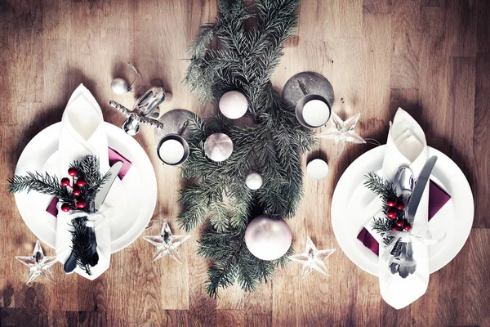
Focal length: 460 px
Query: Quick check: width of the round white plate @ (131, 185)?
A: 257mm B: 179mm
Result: A: 257mm
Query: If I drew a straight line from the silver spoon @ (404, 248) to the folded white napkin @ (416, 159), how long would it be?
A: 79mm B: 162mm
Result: B: 162mm
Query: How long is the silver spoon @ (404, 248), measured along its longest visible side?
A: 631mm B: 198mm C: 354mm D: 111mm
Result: B: 198mm
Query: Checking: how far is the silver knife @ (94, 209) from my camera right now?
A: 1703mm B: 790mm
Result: B: 790mm
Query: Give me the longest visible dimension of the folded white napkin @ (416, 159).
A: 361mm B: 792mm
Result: A: 361mm
